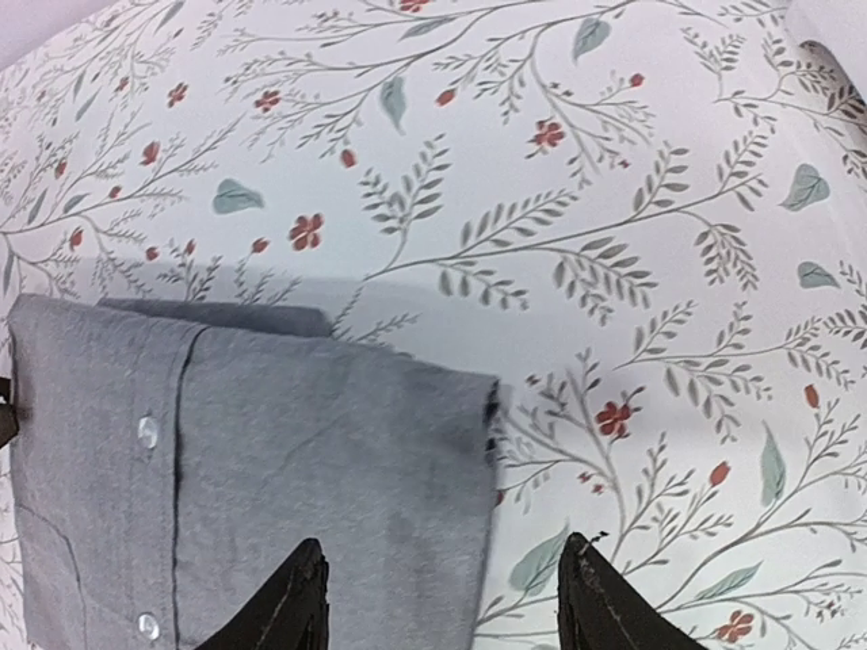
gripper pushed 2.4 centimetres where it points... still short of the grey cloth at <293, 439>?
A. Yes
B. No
A. Yes
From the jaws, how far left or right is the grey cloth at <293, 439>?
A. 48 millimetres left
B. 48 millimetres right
A. 48 millimetres left
